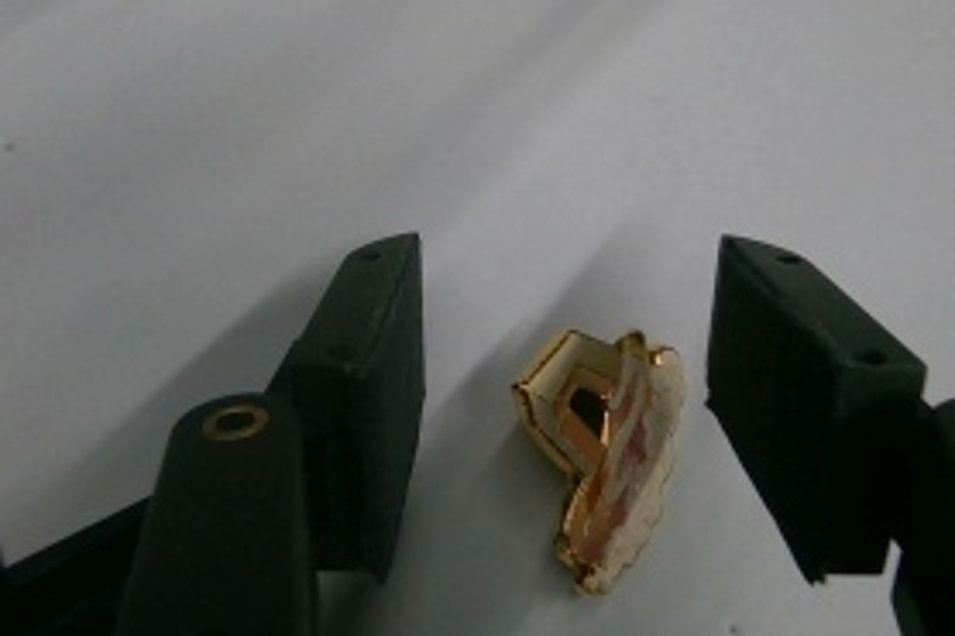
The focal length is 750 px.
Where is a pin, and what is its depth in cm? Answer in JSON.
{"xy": [599, 390], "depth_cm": 11.1}
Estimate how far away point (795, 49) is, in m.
0.164
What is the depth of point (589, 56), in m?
0.147
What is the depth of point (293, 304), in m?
0.113
